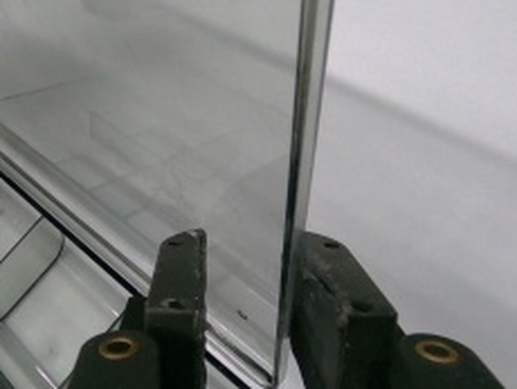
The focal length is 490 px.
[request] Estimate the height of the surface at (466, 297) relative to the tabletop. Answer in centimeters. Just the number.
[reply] 0.0
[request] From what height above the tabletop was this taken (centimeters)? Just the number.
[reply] 17.9
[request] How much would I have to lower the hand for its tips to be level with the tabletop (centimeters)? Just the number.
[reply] 7.7
